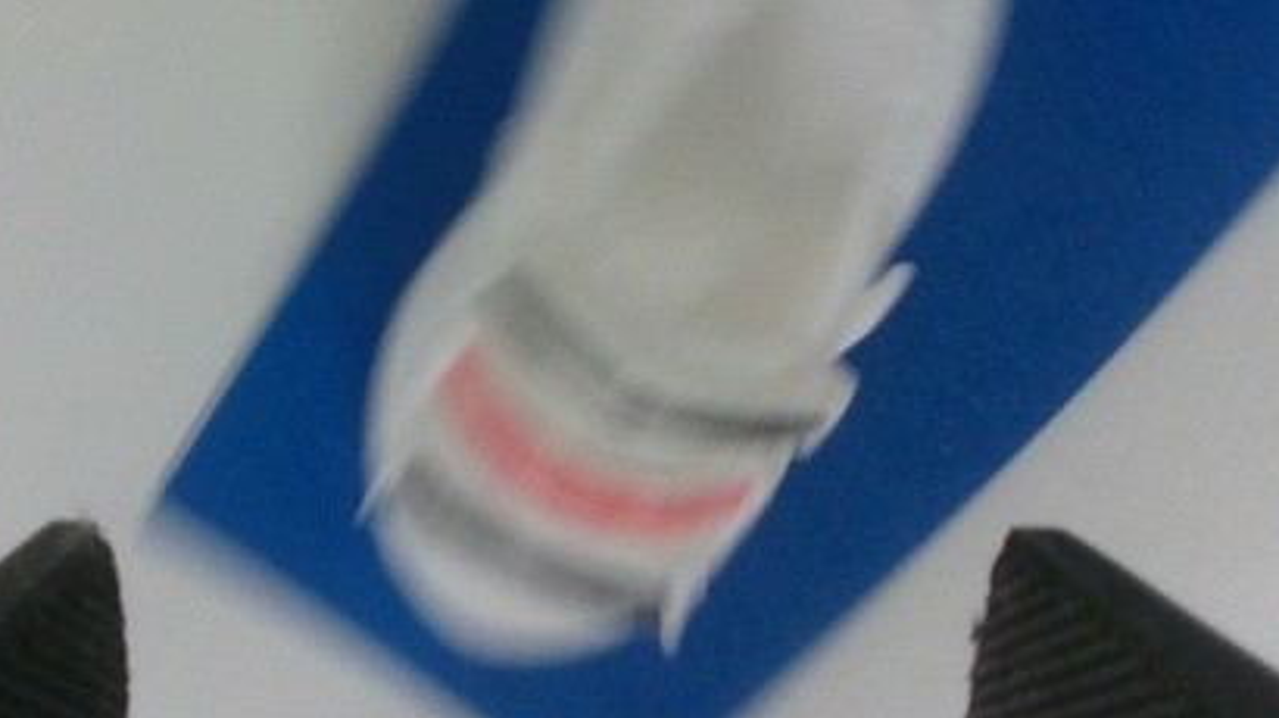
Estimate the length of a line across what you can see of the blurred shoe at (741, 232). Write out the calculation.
Actual span ≈ 5.7 cm
Endpoints: (510, 122), (890, 304)
Apparent span = √((890 - 510)² + (304 - 122)²) = 421 px
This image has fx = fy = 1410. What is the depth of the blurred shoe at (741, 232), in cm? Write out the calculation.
Distance from the camera = focal length · actual span / apparent span = 1410 · 5.7 / 421 = 19.1 cm
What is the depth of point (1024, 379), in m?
0.192
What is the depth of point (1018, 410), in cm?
19.4
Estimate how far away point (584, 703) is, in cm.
22.0
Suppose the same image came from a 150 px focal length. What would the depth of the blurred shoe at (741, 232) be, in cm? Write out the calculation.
Distance from the camera = focal length · actual span / apparent span = 150 · 5.7 / 421 = 2.0 cm
